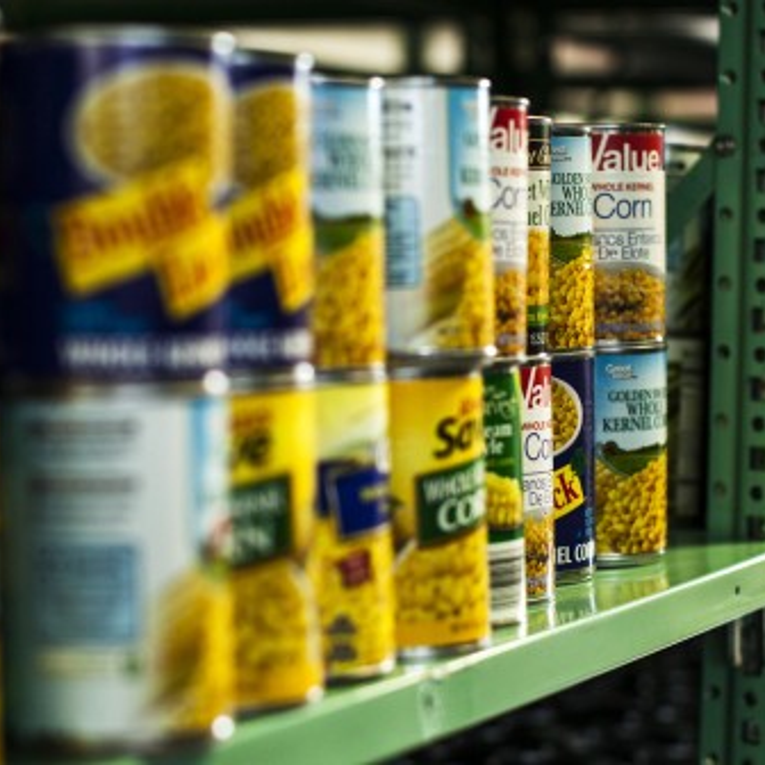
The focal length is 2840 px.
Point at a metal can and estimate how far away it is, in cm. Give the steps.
Location: (112, 568)
Edges: (112, 750), (121, 385)
Apparent span = √((121 - 112)² + (750 - 385)²) = 365 px
Real span ≈ 11.0 cm
Depth = focal length · real span / apparent span = 2840 · 11.0 / 365 = 85.6 cm
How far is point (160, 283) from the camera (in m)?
0.856
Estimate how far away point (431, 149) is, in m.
1.014
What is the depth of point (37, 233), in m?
0.854
